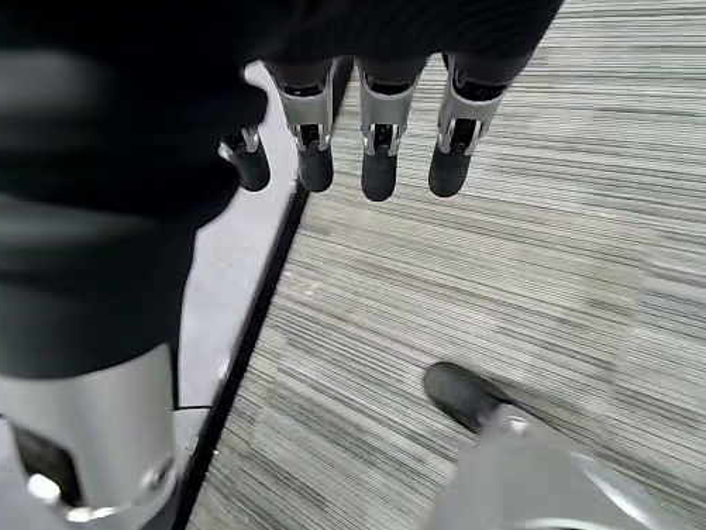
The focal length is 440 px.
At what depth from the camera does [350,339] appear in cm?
70.0

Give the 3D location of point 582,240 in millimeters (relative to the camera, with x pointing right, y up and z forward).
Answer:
(296, 31, 583)

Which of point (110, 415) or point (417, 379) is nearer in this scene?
point (110, 415)

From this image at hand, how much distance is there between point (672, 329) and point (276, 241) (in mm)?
576

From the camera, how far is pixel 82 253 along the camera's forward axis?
5.8 centimetres

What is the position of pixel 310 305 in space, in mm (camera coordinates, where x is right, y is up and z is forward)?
(-73, -69, 754)

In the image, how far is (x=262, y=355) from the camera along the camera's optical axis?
773 millimetres

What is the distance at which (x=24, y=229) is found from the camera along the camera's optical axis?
0.06 meters

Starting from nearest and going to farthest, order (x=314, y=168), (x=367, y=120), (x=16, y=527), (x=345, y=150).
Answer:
(x=367, y=120)
(x=314, y=168)
(x=16, y=527)
(x=345, y=150)

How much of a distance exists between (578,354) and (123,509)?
572 mm

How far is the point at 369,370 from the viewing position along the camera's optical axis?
669 mm

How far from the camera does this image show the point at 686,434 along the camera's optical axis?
0.48 metres

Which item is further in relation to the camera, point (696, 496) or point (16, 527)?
point (16, 527)

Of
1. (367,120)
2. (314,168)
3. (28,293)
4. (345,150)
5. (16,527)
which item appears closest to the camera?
(28,293)

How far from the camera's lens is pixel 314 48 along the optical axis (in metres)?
0.09

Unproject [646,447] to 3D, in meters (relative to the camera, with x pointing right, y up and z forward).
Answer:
(0.327, -0.204, 0.492)

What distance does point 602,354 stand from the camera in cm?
53.6

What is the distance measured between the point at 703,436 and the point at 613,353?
118 mm

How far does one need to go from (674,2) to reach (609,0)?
3.14 inches

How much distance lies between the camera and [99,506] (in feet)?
0.24

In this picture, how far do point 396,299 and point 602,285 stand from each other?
0.895ft

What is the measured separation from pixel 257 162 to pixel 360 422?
568 millimetres

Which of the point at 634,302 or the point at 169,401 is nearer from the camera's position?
the point at 169,401
